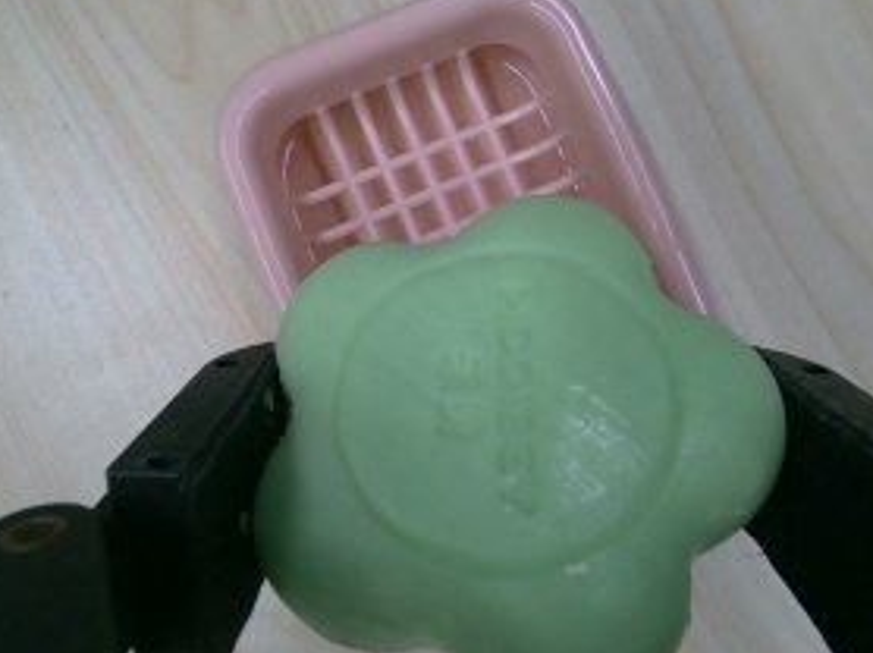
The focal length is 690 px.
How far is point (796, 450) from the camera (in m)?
0.083
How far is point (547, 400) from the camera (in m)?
0.073
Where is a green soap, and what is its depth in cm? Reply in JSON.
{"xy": [532, 447], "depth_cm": 7.1}
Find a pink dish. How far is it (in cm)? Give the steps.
Pixel: (444, 111)
Edges: (264, 270), (633, 126)
Apparent size = sqrt((633 - 264)**2 + (270 - 126)**2) = 396 px
Real size ~ 8.4 cm
Distance = focal length * real size / apparent size = 690 * 8.4 / 396 = 14.6 cm
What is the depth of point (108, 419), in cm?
17.2
